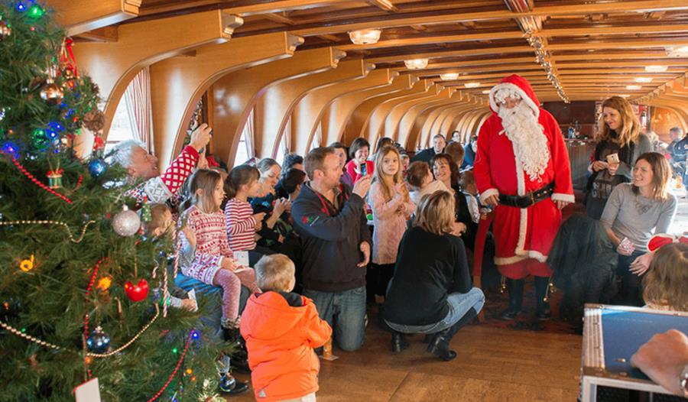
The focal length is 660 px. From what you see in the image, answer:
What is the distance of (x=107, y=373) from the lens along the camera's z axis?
206 centimetres

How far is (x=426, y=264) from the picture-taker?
3.97 meters

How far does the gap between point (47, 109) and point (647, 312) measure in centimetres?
184

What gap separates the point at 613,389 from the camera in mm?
1591

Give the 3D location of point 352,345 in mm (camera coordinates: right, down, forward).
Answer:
(56, 919, 4230)

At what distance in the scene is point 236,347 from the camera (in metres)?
3.90

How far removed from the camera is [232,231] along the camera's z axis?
424cm

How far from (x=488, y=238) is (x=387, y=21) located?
6.12ft

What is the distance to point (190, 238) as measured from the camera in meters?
3.56

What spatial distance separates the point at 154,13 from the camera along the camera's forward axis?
4.41 meters

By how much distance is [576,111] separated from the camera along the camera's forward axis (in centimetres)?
2566

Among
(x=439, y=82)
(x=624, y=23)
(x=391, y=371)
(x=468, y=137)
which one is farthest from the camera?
(x=468, y=137)

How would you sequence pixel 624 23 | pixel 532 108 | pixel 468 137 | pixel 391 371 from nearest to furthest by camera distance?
pixel 391 371 < pixel 532 108 < pixel 624 23 < pixel 468 137

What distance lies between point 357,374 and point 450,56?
4708 millimetres

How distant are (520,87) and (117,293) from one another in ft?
11.2

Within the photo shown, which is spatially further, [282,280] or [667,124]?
[667,124]

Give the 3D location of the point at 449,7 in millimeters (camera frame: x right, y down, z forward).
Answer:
(745, -1374, 4703)

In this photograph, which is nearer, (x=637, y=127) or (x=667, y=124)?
(x=637, y=127)

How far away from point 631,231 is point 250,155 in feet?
14.6

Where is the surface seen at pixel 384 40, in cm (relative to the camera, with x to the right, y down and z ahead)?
(38, -150, 619)

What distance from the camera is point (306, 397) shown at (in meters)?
2.97

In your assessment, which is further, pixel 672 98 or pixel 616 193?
pixel 672 98

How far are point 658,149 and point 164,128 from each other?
897 cm
